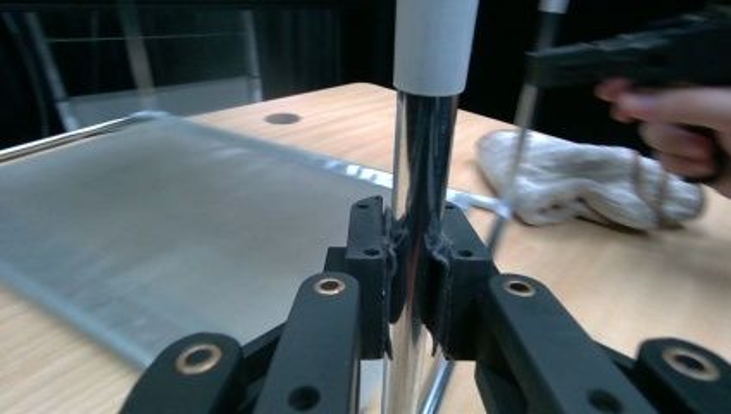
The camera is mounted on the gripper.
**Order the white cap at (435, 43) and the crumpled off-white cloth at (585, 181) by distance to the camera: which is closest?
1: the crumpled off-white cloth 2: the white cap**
2

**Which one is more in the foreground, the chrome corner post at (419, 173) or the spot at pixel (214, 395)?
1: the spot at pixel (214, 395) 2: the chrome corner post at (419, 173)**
1

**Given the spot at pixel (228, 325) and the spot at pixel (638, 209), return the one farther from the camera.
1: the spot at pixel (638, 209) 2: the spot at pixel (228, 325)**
1

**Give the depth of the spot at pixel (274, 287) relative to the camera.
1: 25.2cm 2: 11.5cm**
1

